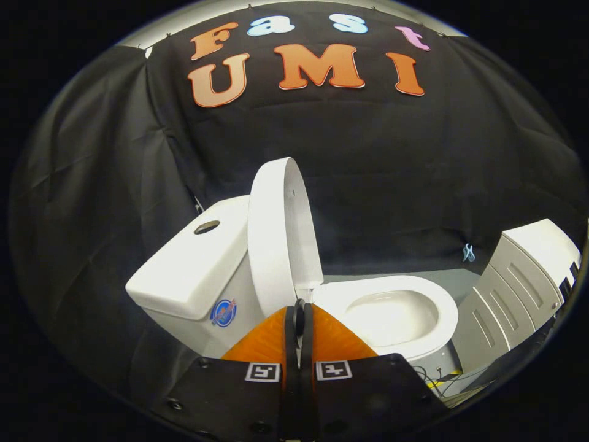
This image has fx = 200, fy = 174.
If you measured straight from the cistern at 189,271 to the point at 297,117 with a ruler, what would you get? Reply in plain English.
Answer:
Straight-line distance, the cistern at 189,271 to the point at 297,117: 84.7 centimeters.
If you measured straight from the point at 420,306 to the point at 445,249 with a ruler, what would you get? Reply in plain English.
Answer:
Straight-line distance, the point at 420,306 to the point at 445,249: 83.0 centimeters.
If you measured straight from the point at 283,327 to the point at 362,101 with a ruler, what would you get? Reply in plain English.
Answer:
Straight-line distance, the point at 283,327 to the point at 362,101: 97.8 centimeters.
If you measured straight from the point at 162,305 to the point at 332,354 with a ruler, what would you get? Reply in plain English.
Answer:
Straight-line distance, the point at 162,305 to the point at 332,354: 20.4 centimeters.
